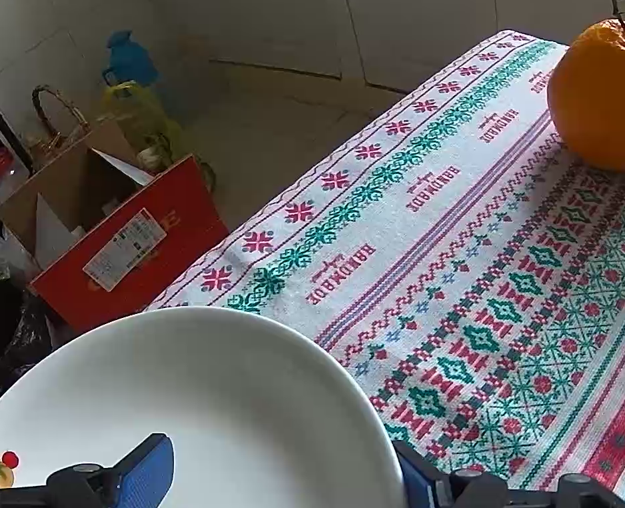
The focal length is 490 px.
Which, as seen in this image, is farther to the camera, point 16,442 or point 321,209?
point 321,209

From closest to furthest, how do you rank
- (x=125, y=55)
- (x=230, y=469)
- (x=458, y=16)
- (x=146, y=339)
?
(x=230, y=469) < (x=146, y=339) < (x=458, y=16) < (x=125, y=55)

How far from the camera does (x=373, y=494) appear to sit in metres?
0.12

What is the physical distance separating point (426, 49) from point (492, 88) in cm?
83.2

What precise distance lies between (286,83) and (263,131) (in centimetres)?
18.1

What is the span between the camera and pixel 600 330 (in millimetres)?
175

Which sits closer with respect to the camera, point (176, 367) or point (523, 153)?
point (176, 367)

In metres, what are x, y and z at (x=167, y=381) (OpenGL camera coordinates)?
(-0.050, -0.043, -0.161)

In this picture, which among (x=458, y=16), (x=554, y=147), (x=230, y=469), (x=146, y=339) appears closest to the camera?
(x=230, y=469)

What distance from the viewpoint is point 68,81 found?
1.41 metres

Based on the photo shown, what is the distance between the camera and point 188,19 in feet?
4.88

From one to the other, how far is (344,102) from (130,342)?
4.125 feet

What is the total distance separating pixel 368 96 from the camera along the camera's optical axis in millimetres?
1257

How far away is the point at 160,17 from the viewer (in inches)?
60.99

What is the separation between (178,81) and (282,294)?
157.9 centimetres

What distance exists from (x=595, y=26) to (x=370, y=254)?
0.548 ft

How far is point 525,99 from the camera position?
0.29m

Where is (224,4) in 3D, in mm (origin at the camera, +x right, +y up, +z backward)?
(-242, 752, -1332)

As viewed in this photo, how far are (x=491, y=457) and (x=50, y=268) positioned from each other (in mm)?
633

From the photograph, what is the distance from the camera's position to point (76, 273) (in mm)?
658

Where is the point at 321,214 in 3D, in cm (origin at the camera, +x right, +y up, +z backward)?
(0.5, 2.0, -25.3)

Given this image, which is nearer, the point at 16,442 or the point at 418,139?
the point at 16,442

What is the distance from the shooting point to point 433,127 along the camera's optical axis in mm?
276
